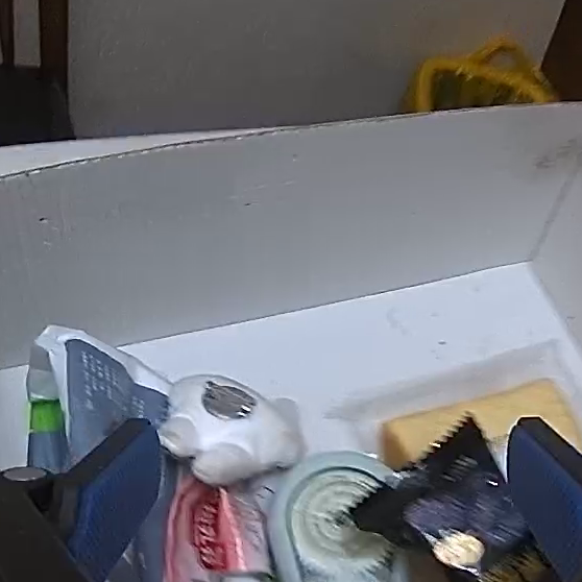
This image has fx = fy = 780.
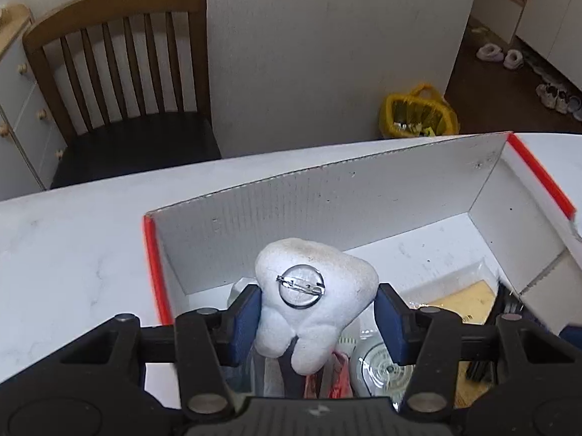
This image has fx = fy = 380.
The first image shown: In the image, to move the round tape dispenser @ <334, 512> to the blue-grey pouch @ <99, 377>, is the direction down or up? up
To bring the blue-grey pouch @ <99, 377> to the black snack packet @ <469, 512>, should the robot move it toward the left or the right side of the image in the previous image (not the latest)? right
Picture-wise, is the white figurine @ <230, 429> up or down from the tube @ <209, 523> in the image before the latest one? up
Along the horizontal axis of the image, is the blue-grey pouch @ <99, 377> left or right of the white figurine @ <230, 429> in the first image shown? left
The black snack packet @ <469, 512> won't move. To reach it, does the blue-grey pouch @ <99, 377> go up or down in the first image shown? down
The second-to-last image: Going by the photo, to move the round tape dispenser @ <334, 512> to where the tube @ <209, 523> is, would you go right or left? left
